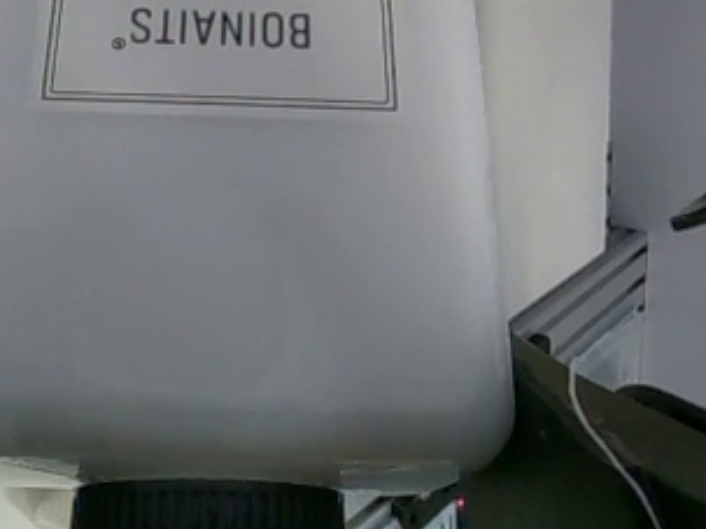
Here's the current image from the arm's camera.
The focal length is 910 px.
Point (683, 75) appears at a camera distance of 31.7 in.
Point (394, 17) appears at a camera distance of 4.3 in.
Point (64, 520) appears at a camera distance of 15.0 in.
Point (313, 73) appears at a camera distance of 4.1 in.
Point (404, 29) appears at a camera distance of 4.3 in.
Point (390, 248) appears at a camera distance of 4.0 in.
